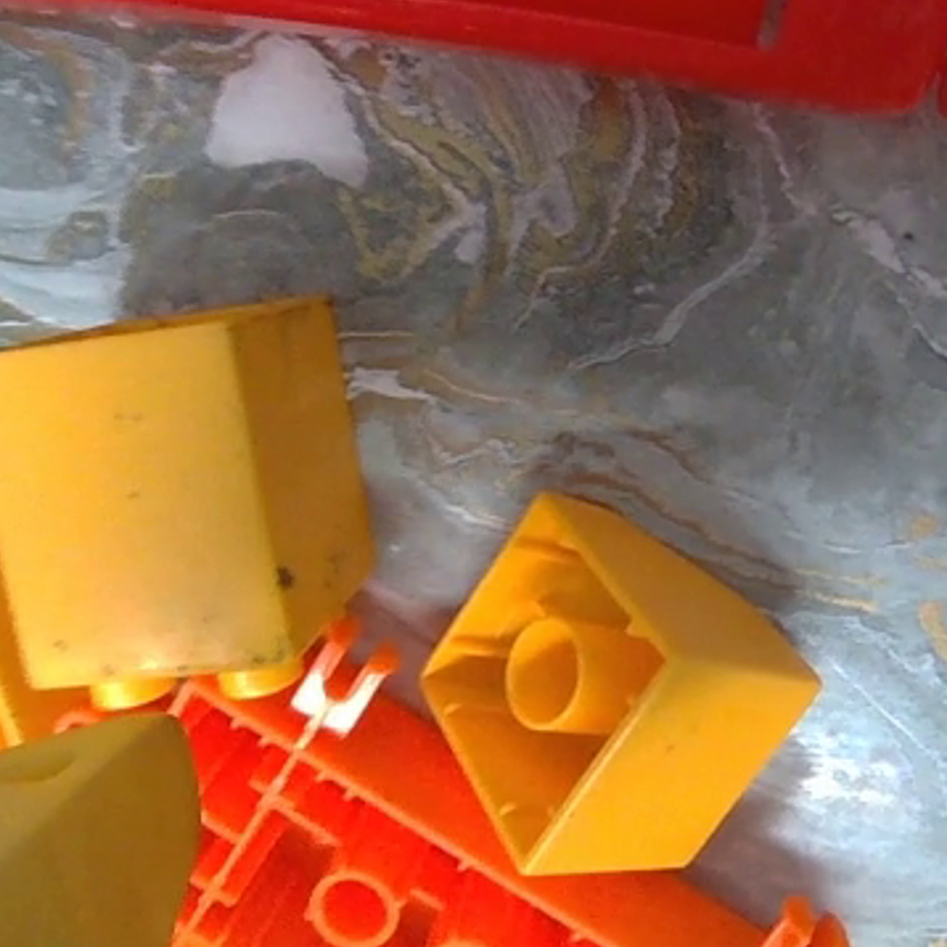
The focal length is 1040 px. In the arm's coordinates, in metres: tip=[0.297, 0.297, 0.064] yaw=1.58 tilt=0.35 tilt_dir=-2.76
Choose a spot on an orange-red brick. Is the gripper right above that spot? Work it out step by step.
Orange-red brick: pixel (398, 858)
Spot straight below the gripper: (618, 665)
Gap right in the image ≈ -0.028 m
Gap up in the image ≈ -0.029 m
Image right, in the arm's axes = (cos(yaw), sin(yaw)) = (cos(1.58), sin(1.58)) = (-0.009, 1.000)
Image up, in the arm's axes = (-sin(yaw), cos(yaw)) = (-1.000, -0.009)
Move = gap right × image right + gap up × image up = -0.028 × (-0.009, 1.000) + (-0.029) × (-1.000, -0.009) = (0.029, -0.028) m
Goal = tip + move = (0.297, 0.297) + (0.029, -0.028) = (0.326, 0.269) m
Distance to move = √(0.029² + (-0.028)²) = 0.040 m
Lined up (within 0.02 m)? 0.040 ≥ 0.02, so no
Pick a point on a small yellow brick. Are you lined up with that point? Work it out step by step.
Small yellow brick: pixel (612, 720)
Spot straight below the gripper: (618, 665)
Gap right in the image ≈ 0.000 m
Gap up in the image ≈ -0.007 m
Image right, in the arm's axes = (cos(yaw), sin(yaw)) = (cos(1.58), sin(1.58)) = (-0.009, 1.000)
Image up, in the arm's axes = (-sin(yaw), cos(yaw)) = (-1.000, -0.009)
Move = gap right × image right + gap up × image up = 0.000 × (-0.009, 1.000) + (-0.007) × (-1.000, -0.009) = (0.007, 0.000) m
Goal = tip + move = (0.297, 0.297) + (0.007, 0.000) = (0.304, 0.297) m
Distance to move = √(0.007² + 0.000²) = 0.007 m
Lined up (within 0.02 m)? 0.007 < 0.02, so yes
